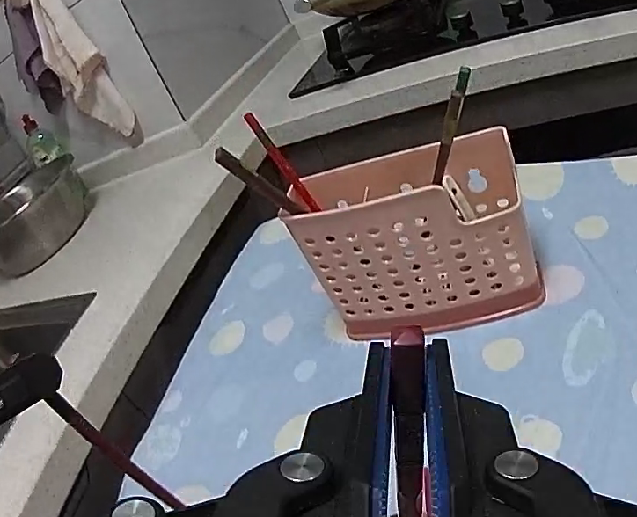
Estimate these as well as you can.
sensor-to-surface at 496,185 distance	16.8 inches
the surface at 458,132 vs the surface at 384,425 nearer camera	the surface at 384,425
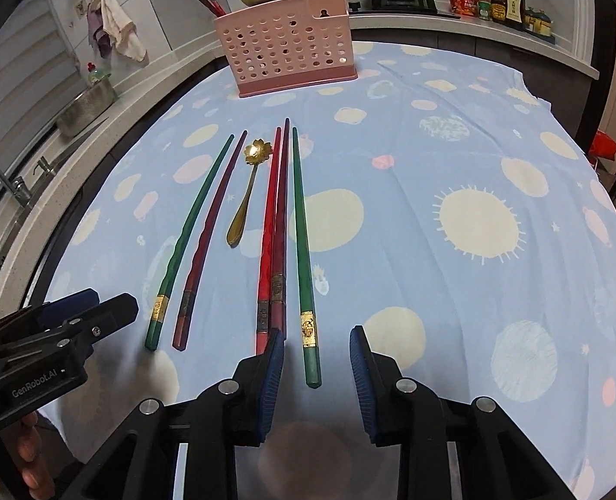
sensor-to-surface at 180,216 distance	8.7 inches
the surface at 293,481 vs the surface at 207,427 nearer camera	the surface at 207,427
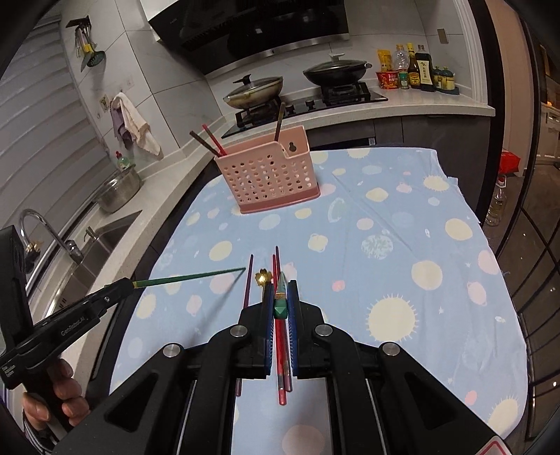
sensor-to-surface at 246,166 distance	15.9 inches
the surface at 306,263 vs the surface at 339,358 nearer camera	the surface at 339,358
